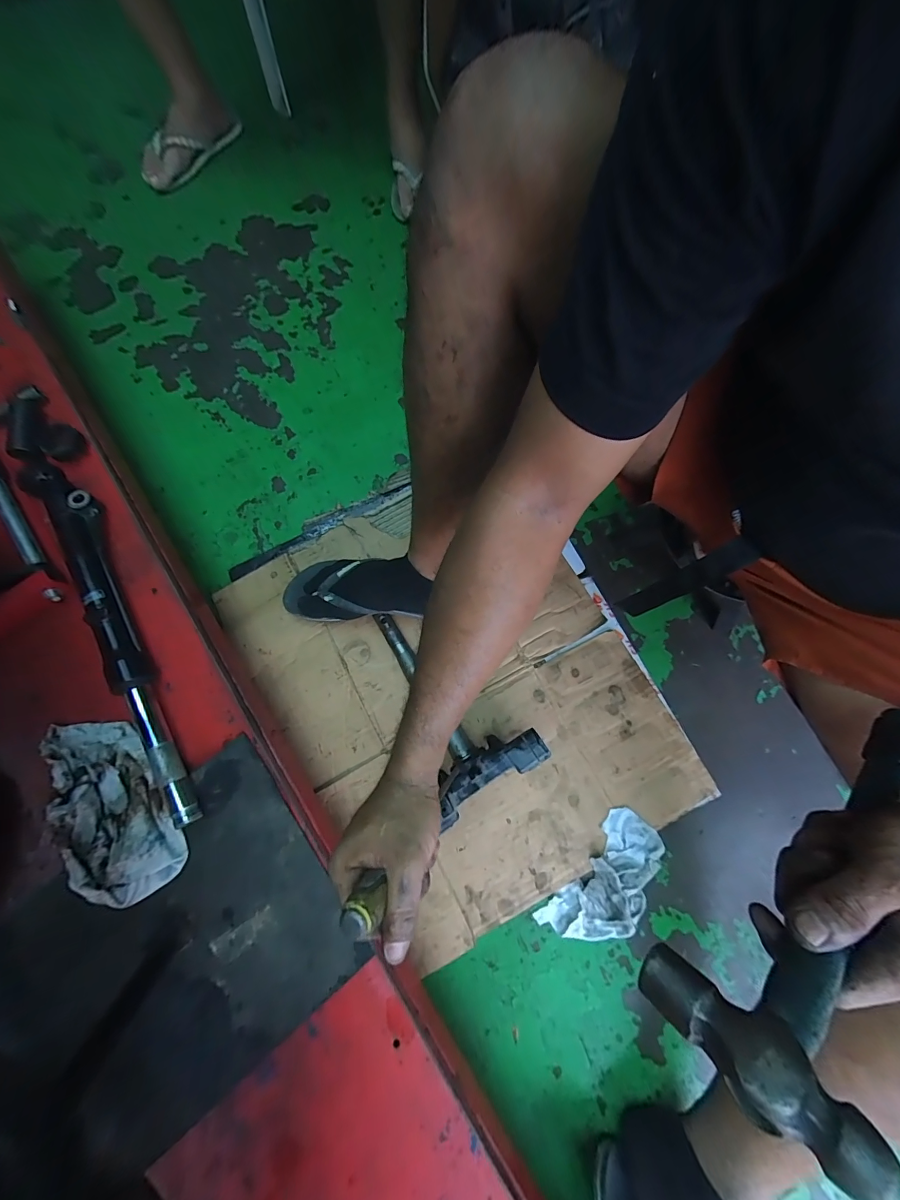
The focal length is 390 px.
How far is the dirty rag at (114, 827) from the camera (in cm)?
41.1
